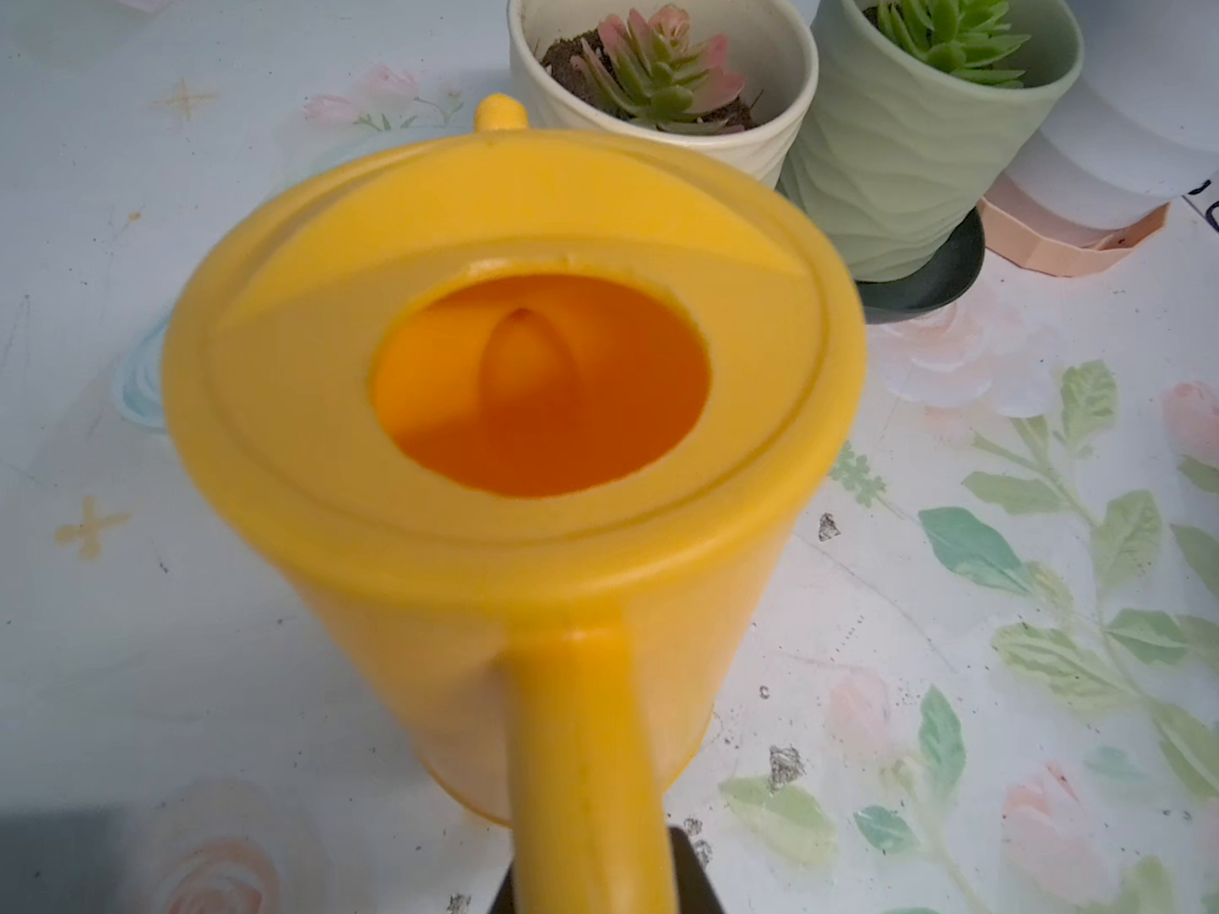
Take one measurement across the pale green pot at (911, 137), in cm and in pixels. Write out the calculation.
Real size ≈ 9.3 cm
Edges: (814, 20), (1002, 170)
Size in the image = √((1002 - 814)² + (170 - 20)²) = 241 px
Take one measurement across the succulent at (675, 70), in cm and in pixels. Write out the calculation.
Real size ≈ 5.0 cm
Edges: (602, 45), (738, 92)
Size in the image = √((738 - 602)² + (92 - 45)²) = 144 px
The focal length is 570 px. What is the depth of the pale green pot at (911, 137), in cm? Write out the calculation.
Depth = focal length × real size / size in the image = 570 × 9.3 / 241 = 22.0 cm
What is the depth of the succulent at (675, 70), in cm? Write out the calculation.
Depth = focal length × real size / size in the image = 570 × 5.0 / 144 = 19.8 cm
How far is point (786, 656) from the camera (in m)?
0.221
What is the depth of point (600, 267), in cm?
8.3
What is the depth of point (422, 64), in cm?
32.0
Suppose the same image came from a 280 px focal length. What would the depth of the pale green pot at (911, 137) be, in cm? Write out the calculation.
Depth = focal length × real size / size in the image = 280 × 9.3 / 241 = 10.8 cm
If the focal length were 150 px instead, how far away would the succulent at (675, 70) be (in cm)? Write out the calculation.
Depth = focal length × real size / size in the image = 150 × 5.0 / 144 = 5.2 cm
